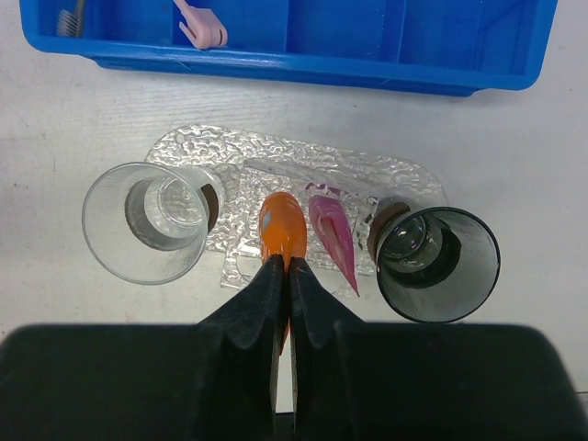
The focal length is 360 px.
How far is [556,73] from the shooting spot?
32.0 centimetres

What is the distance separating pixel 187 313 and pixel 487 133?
1.114 ft

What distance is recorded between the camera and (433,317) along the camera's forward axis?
248mm

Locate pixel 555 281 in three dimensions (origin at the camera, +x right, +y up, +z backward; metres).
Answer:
(0.267, -0.063, -0.362)

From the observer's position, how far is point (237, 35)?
309mm

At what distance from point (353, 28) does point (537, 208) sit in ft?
0.797

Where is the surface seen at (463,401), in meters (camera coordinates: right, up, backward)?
(0.014, -0.015, -0.029)

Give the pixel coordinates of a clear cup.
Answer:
[148, 221]

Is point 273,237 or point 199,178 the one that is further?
point 199,178

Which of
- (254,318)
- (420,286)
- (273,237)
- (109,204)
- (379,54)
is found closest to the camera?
(254,318)

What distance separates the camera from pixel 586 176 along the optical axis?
0.340 metres

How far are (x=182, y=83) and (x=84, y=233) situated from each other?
163 mm

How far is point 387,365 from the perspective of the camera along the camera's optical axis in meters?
0.031

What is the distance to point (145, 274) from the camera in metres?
0.248

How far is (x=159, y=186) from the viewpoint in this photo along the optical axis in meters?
0.320

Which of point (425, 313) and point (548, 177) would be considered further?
point (548, 177)

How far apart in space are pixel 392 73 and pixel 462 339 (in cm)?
24.2

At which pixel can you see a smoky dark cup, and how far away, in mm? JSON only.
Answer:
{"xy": [436, 262], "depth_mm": 303}

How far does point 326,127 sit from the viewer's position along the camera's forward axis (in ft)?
1.085
